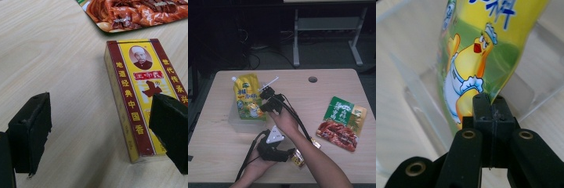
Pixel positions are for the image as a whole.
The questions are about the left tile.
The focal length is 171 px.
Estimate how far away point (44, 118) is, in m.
0.086
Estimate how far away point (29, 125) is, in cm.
6.8
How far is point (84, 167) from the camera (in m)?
0.134
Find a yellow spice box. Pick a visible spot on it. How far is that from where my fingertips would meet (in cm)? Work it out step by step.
Where the fingertips would meet: pixel (100, 105), depth ≈ 11.4 cm
Yellow spice box: pixel (145, 98), depth ≈ 14.3 cm
Forward = object depth − fingertip depth = 14.3 − 11.4 = 2.9 cm
Right of the fingertips ≈ 4.0 cm
Down from the fingertips ≈ -0.4 cm
Distance = √(forward² + right² + down²) = √(2.9² + 4.0² + (-0.4)²) = 5.0 cm
